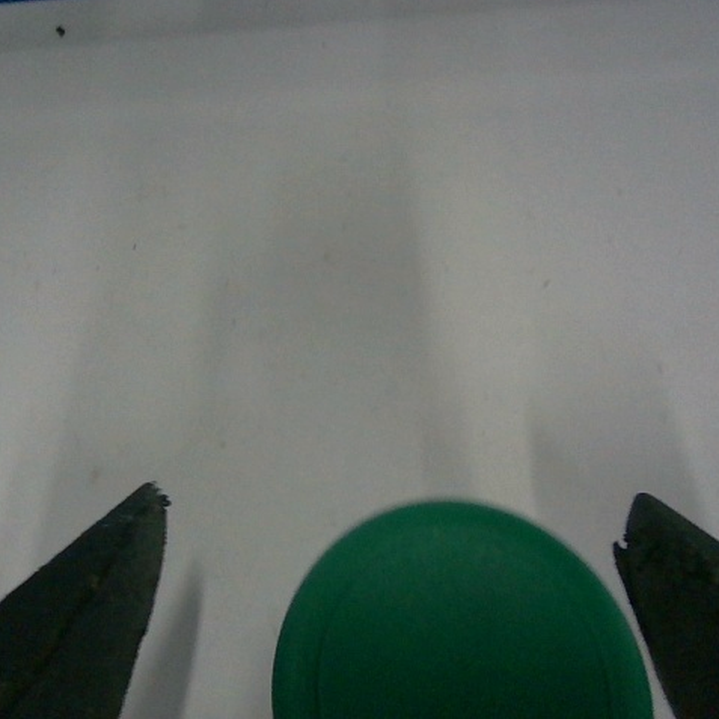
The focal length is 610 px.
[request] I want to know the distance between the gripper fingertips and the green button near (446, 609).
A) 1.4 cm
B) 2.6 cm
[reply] B) 2.6 cm
